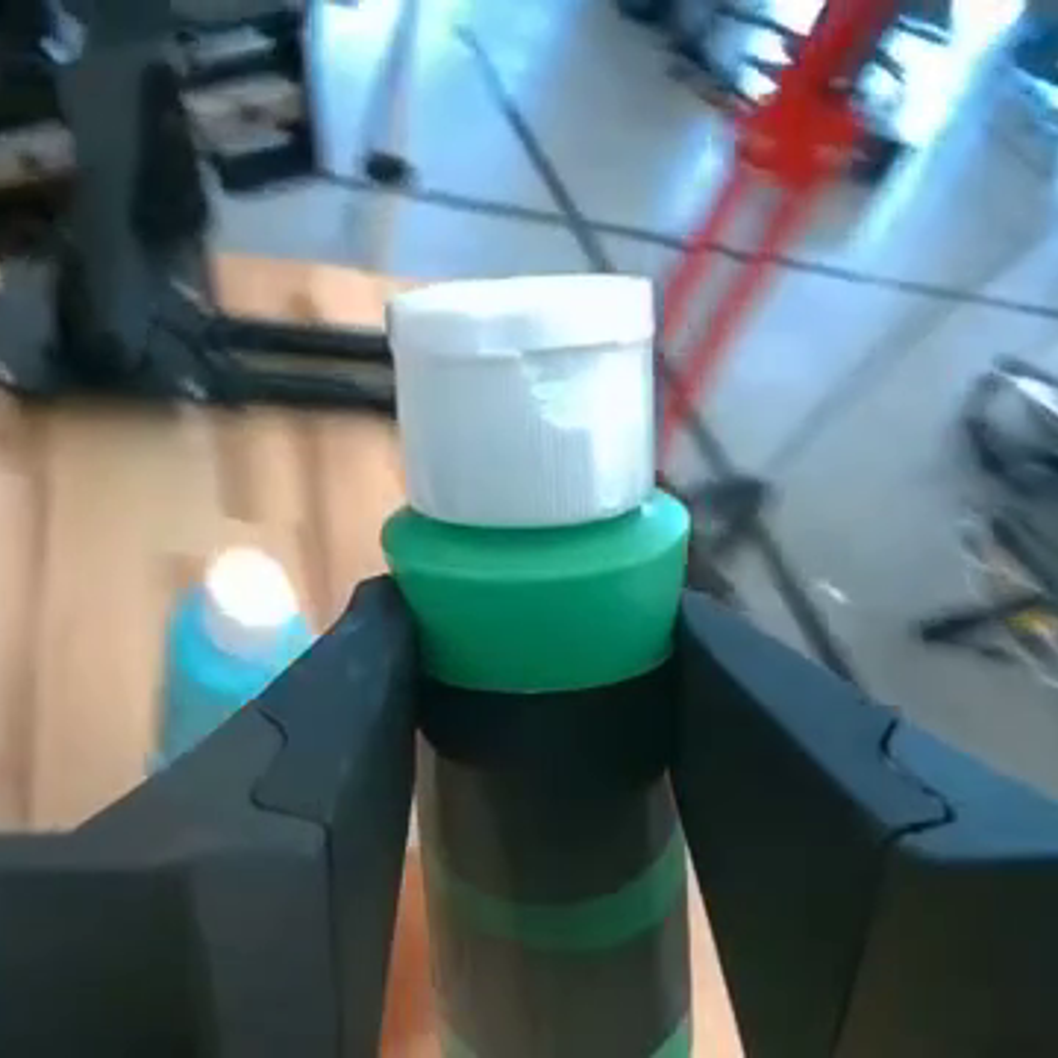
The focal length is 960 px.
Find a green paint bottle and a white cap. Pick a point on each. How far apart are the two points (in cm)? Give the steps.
Green paint bottle: at (539, 530), depth ≈ 9.5 cm
White cap: at (518, 351), depth ≈ 8.8 cm
Offset across the image ≈ 1.7 cm
Depth offset = 9.5 − 8.8 = 0.7 cm
Total distance = √(offset across the image² + depth offset²) = √(1.7² + 0.7²) = 1.8 cm
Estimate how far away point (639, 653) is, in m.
0.095
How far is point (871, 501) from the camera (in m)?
2.332
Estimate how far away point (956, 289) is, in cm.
348.2
